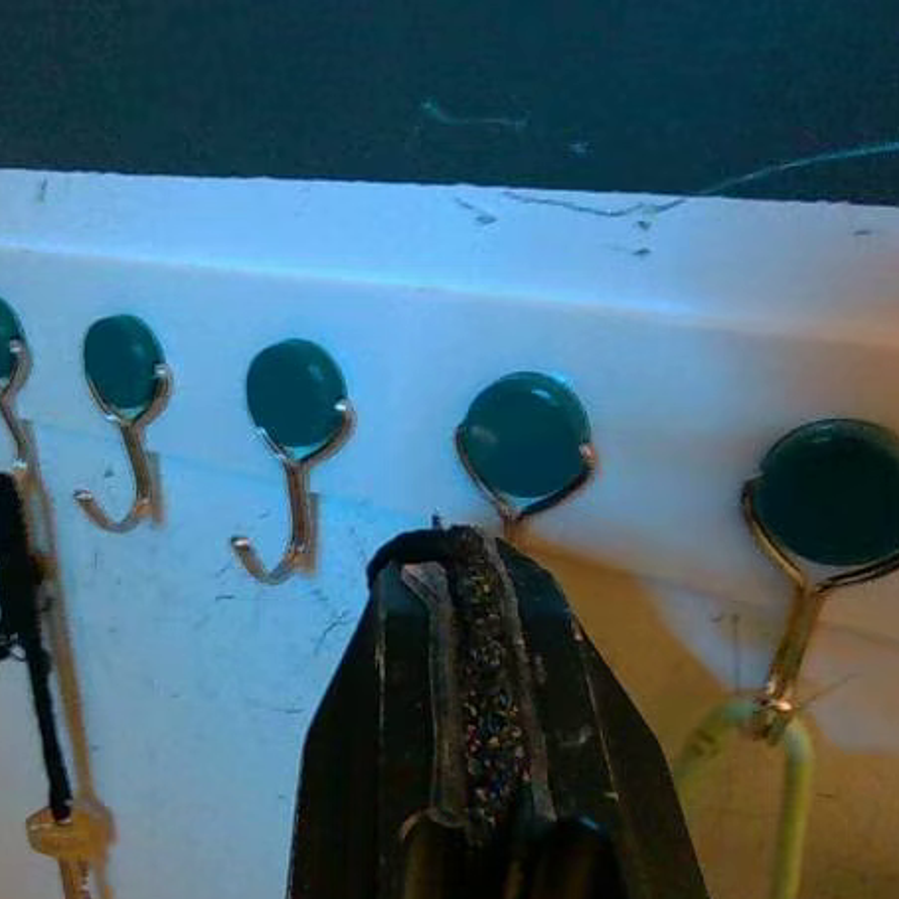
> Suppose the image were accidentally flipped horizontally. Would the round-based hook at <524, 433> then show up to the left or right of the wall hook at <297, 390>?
Left
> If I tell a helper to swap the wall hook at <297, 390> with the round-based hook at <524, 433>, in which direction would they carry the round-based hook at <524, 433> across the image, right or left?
Left
